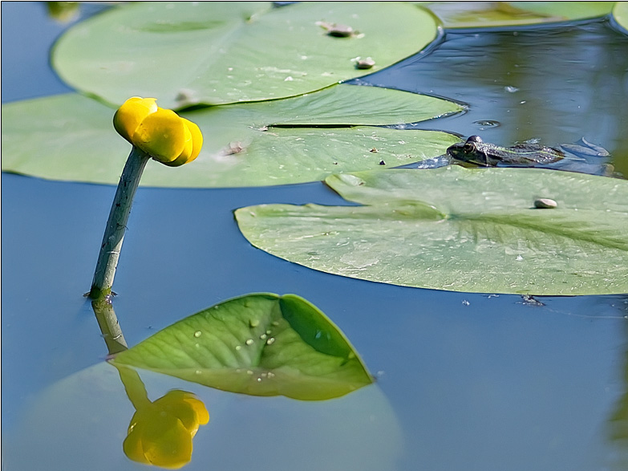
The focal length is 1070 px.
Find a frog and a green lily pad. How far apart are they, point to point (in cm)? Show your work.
Frog: at (518, 152), depth ≈ 66.8 cm
Green lily pad: at (255, 351), depth ≈ 48.5 cm
Offset across the image ≈ 18.0 cm
Depth offset = 66.8 − 48.5 = 18.3 cm
Total distance = √(offset across the image² + depth offset²) = √(18.0² + 18.3²) = 25.7 cm
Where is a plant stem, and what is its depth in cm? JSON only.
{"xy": [117, 224], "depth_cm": 49.8}
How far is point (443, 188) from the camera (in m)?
0.61
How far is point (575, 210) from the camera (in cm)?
57.6
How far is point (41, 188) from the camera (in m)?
0.64
